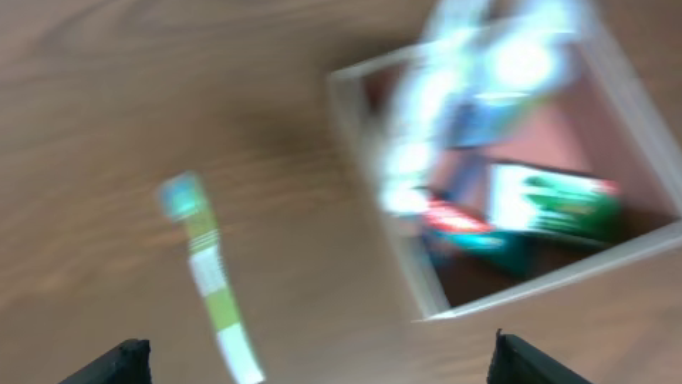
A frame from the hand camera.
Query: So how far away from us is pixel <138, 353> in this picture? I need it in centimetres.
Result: 8.7 cm
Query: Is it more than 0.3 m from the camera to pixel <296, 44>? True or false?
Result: true
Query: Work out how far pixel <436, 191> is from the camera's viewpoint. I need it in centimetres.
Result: 41.1 cm
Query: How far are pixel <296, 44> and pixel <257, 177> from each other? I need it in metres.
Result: 0.143 m
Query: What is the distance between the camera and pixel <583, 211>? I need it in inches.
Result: 15.0 in
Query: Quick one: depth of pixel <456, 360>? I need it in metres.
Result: 0.373 m
